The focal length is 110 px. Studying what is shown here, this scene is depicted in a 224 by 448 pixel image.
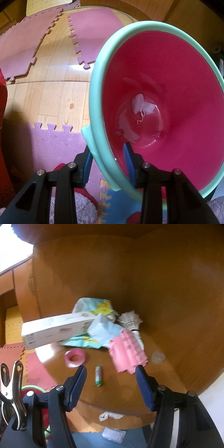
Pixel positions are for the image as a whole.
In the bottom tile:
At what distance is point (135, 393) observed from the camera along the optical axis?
16.6 centimetres

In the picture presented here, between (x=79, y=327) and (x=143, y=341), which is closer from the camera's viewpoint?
(x=79, y=327)

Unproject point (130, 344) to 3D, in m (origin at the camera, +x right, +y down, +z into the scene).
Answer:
(0.035, 0.016, 0.197)

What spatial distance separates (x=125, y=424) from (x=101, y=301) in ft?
1.74

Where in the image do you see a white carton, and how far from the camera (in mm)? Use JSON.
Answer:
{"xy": [56, 329], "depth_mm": 197}

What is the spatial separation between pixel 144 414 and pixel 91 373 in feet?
0.41

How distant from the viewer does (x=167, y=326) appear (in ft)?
0.75

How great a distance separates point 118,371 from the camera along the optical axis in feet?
0.65

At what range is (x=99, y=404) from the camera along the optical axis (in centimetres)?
14.6

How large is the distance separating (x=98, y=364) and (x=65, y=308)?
11.69 inches

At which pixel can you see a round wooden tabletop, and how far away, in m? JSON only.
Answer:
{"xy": [171, 375], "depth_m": 0.194}

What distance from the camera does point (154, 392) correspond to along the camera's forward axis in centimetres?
7.1

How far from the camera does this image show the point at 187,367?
167 millimetres

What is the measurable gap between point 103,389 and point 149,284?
0.992 ft

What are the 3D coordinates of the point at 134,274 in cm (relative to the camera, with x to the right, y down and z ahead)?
(8.8, -24.4, 36.3)

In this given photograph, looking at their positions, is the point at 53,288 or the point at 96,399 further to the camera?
the point at 53,288

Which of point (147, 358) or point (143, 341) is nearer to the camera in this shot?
point (147, 358)

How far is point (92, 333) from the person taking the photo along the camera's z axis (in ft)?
0.72

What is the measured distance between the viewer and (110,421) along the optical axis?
0.36 metres
